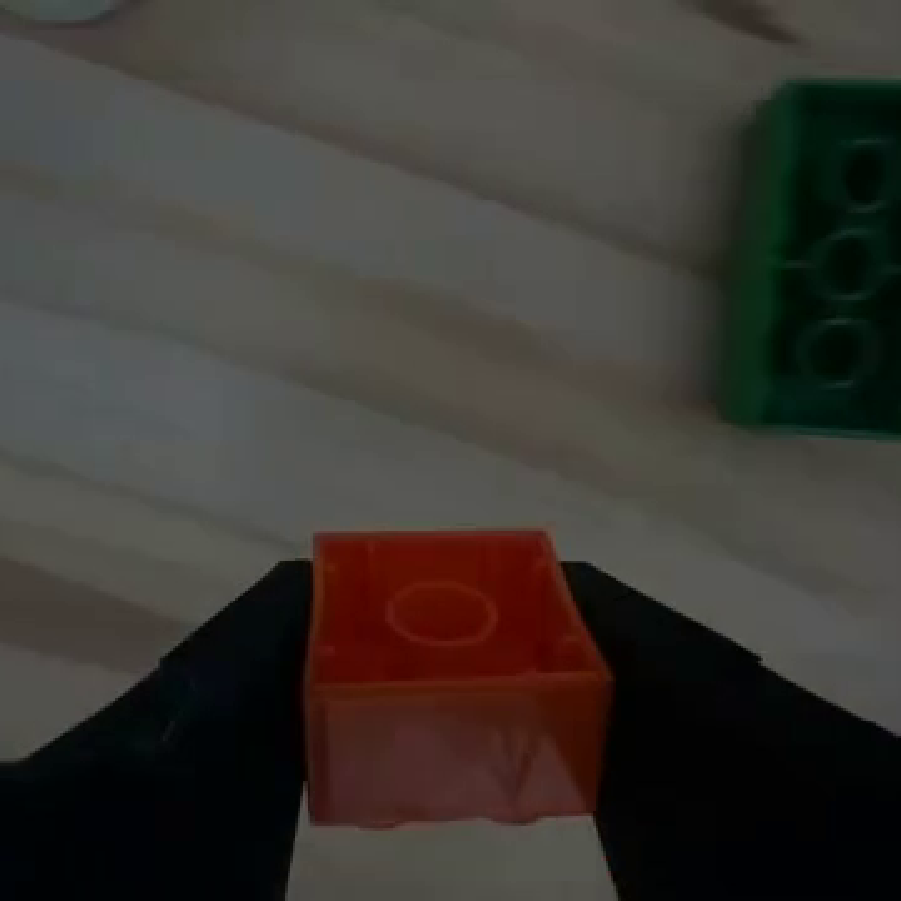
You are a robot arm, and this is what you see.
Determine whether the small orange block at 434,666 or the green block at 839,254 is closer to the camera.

The small orange block is the nearer one.

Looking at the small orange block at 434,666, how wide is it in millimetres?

Roughly 31mm.

